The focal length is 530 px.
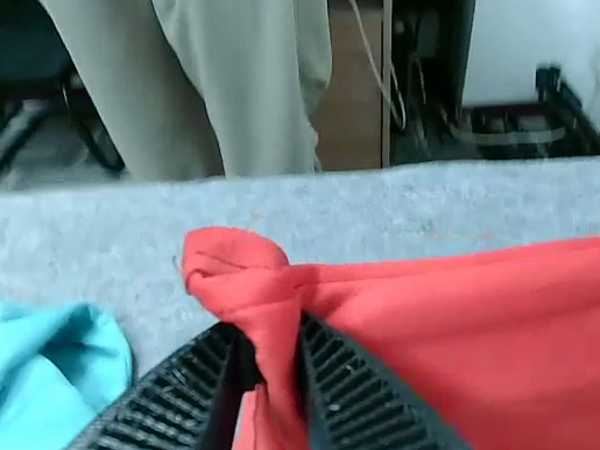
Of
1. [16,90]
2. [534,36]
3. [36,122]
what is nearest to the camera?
[534,36]

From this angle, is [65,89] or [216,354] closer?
[216,354]

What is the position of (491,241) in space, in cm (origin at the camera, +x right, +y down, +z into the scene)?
(12.4, 1.1, 34.7)

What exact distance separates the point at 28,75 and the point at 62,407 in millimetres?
1275

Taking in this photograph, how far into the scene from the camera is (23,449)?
253 millimetres

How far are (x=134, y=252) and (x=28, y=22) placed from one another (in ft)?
4.99

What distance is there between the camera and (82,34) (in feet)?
1.97

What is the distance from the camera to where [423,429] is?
87mm

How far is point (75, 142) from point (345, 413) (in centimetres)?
184.1

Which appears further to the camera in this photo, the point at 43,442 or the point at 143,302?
the point at 143,302

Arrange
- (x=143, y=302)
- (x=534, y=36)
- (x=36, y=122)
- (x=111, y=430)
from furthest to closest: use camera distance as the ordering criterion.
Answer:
(x=36, y=122), (x=534, y=36), (x=143, y=302), (x=111, y=430)

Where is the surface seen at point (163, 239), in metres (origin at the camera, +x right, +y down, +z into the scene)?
(-0.101, 0.011, 0.392)

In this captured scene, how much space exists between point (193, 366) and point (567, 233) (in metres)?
0.31

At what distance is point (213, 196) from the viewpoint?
42.3 centimetres

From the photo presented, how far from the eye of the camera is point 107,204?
0.43m

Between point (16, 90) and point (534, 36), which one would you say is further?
point (16, 90)

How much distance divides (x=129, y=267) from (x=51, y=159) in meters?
1.50

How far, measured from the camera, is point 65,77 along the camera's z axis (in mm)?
1339

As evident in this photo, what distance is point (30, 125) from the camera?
6.155ft

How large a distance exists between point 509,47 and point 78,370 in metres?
1.15

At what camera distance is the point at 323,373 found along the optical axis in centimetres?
10.5

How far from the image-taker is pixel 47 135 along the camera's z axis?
181.1cm

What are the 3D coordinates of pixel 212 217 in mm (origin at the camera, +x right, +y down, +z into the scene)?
(-67, -6, 403)
